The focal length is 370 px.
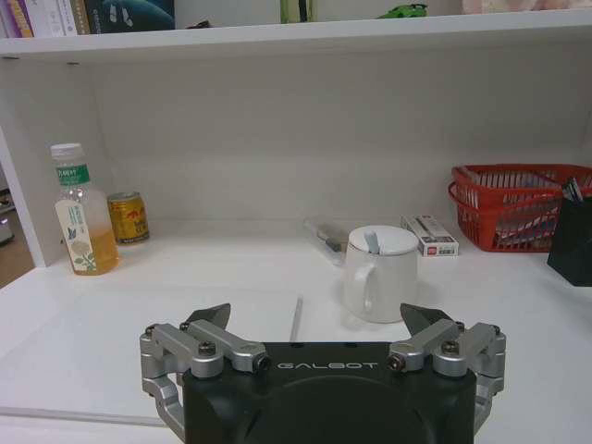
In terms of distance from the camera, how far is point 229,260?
62.1cm

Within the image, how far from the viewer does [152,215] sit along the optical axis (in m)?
0.823

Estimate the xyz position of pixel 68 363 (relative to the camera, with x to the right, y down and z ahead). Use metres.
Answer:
(-0.242, 0.143, 0.381)

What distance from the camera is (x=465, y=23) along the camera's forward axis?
432mm

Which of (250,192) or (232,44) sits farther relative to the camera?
(250,192)

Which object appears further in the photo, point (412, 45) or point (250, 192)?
point (250, 192)

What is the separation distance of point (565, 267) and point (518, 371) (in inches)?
9.80

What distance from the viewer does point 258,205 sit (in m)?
0.793

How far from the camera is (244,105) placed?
0.719m

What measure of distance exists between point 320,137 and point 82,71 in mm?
479

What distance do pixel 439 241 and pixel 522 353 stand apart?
24.6 cm

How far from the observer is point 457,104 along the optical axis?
686mm

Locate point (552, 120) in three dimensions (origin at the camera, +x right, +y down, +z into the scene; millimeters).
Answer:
(480, -202, 683)

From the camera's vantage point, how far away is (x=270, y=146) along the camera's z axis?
74.4 centimetres

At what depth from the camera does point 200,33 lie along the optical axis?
1.509 ft

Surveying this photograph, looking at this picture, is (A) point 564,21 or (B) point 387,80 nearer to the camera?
(A) point 564,21

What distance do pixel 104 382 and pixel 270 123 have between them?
53.6cm

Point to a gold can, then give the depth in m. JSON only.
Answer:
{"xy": [128, 217], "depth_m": 0.668}
